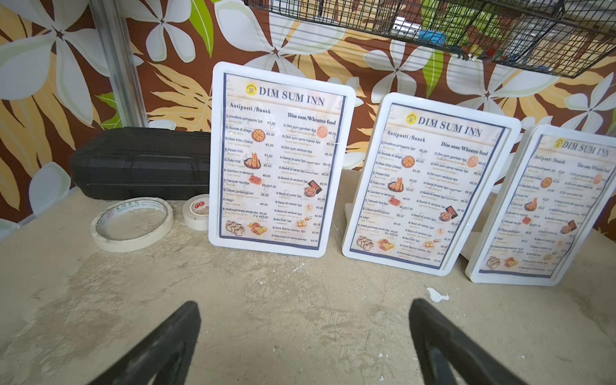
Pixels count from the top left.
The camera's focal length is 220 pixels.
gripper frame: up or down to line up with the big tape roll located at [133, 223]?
Down
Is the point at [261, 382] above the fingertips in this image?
No
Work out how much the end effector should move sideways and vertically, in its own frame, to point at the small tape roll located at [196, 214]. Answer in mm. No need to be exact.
164 millimeters left / 87 millimeters down
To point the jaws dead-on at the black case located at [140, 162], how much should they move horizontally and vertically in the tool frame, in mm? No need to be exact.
246 millimeters left / 22 millimeters down
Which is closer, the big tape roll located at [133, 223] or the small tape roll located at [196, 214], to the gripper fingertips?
The small tape roll
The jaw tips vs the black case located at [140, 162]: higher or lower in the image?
Lower
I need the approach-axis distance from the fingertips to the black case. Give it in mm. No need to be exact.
~240 millimeters
